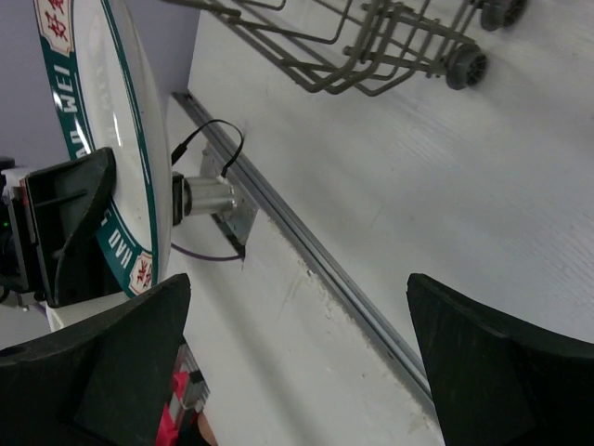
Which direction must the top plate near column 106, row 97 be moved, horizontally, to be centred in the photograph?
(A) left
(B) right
B
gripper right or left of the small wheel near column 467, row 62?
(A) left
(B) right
A
